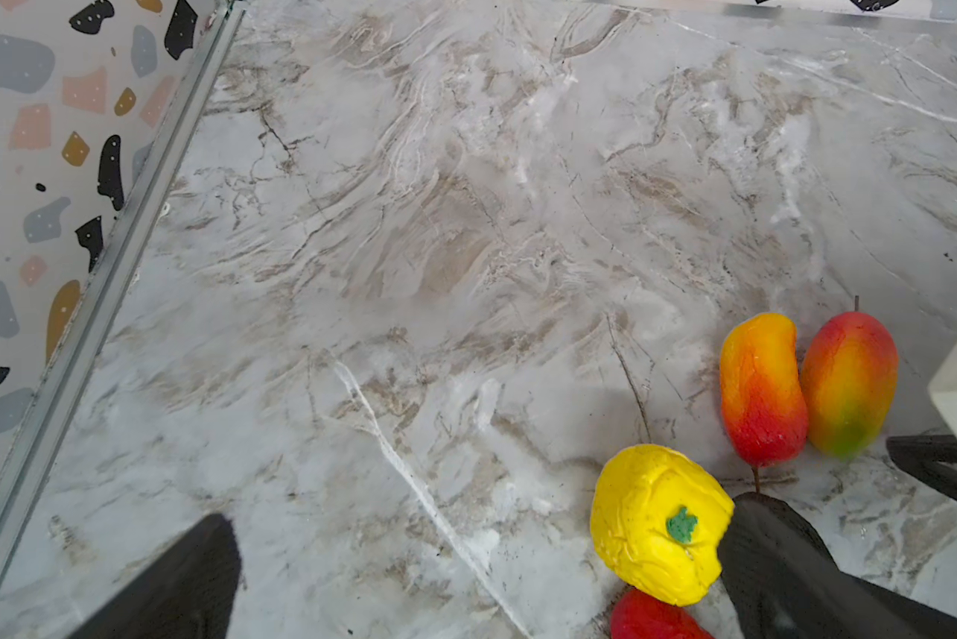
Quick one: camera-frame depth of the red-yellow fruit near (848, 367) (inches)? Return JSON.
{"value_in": 11.3}
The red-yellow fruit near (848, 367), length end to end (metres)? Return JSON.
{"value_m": 0.080}
